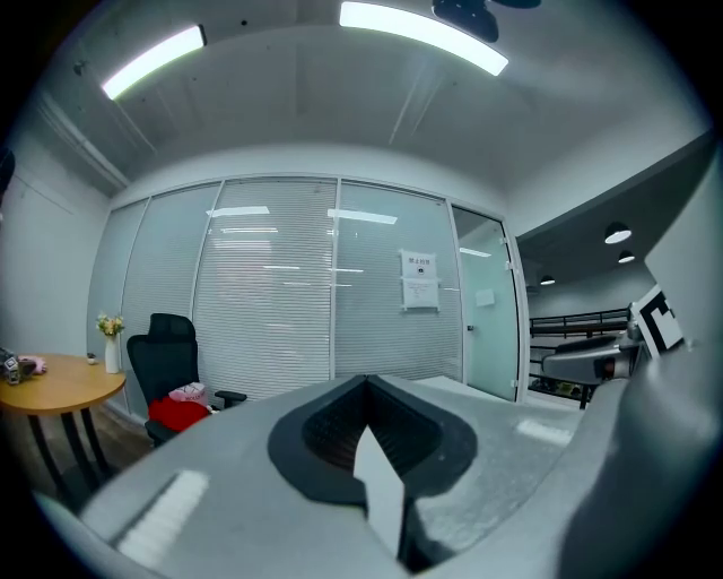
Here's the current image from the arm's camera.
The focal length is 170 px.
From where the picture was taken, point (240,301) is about 103.3 centimetres away.
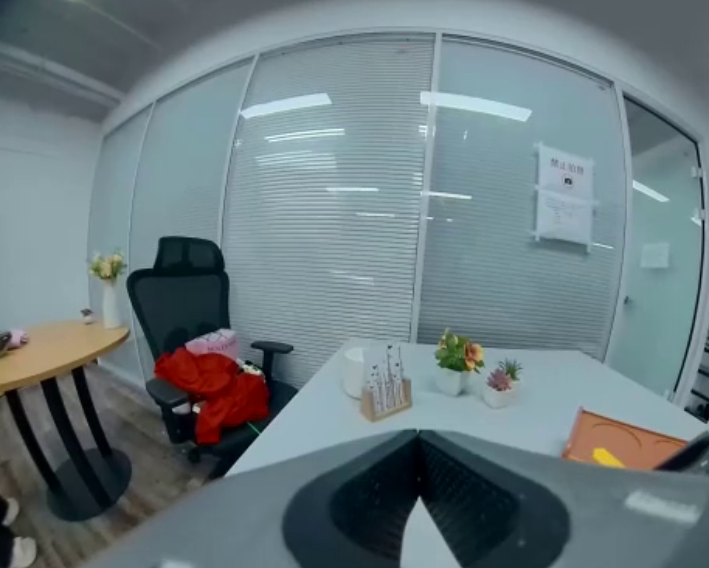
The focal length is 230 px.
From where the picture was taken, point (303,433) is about 35.5 centimetres away.
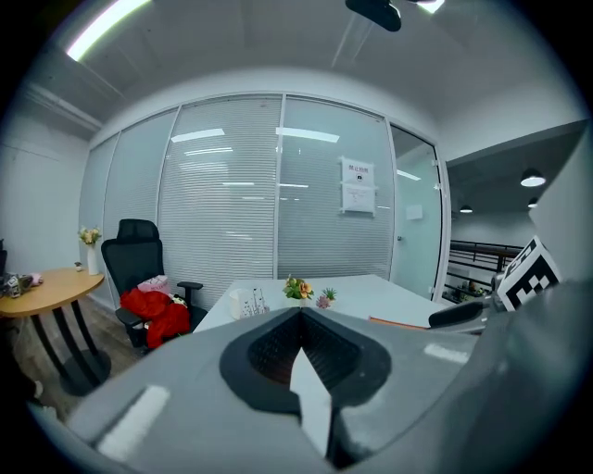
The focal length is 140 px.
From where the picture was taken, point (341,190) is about 108.0 centimetres away.
